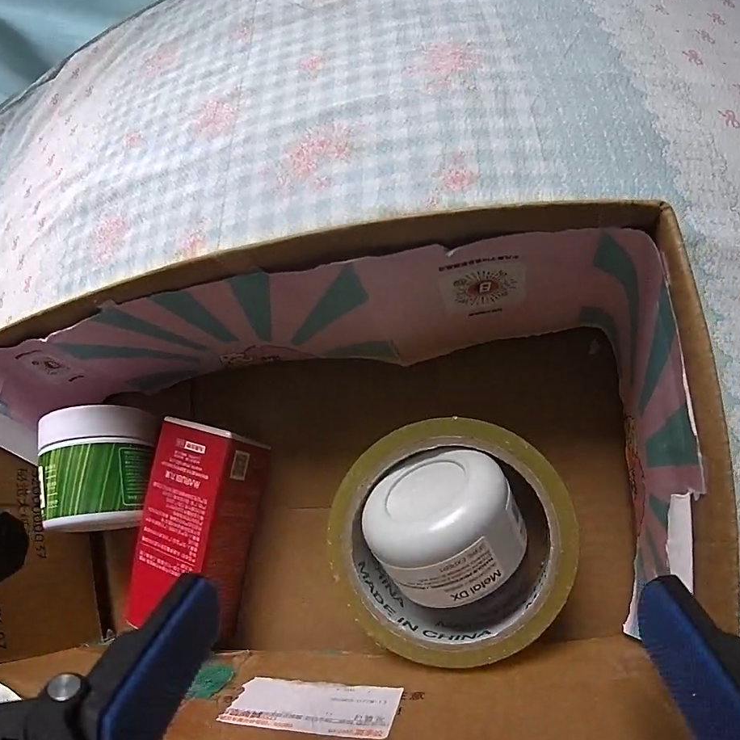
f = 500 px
(1) What is the distance between the camera and the white jar at (445, 531)?
A. 101 mm
B. 161 mm
C. 63 mm
Solution: B.
(2) What is the distance between the camera and the bedspread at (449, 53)?
A. 49 mm
B. 248 mm
C. 144 mm
D. 84 mm
Solution: B.
(3) What is the distance between the camera and the tape roll?
A. 176 mm
B. 68 mm
C. 42 mm
D. 109 mm
Solution: A.
(4) Width of the white jar at (445, 531) please.
A. 98 mm
B. 27 mm
C. 52 mm
Solution: C.
(5) The tape roll width?
A. 43 mm
B. 93 mm
Solution: B.
